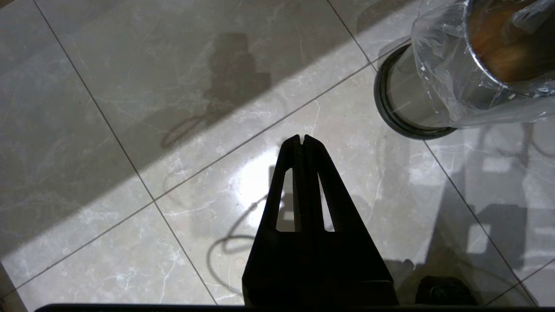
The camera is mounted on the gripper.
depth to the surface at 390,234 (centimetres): 65.3
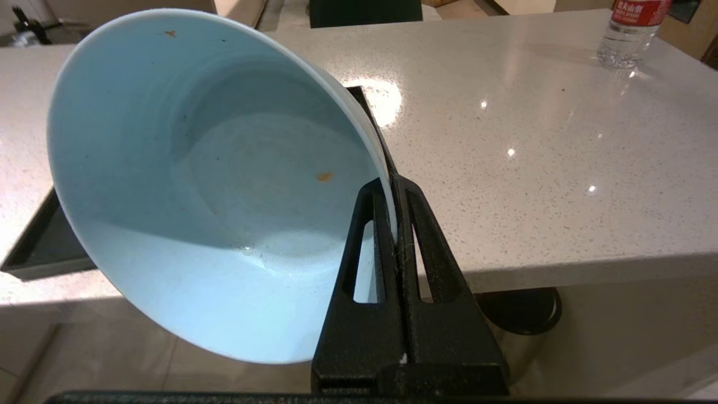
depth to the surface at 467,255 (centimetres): 31.9
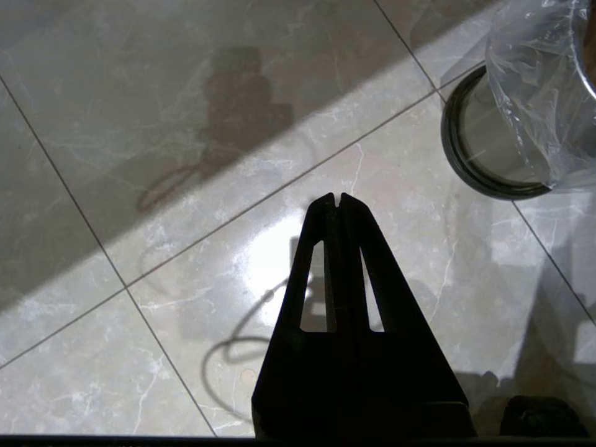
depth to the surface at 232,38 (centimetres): 70.0
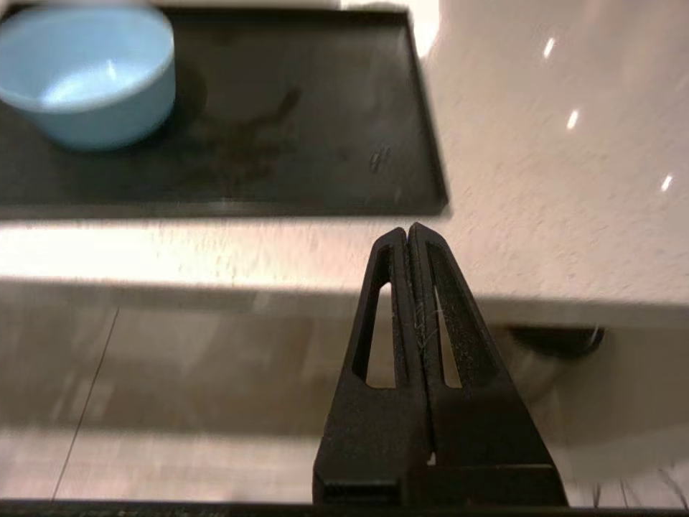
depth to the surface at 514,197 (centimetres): 31.2
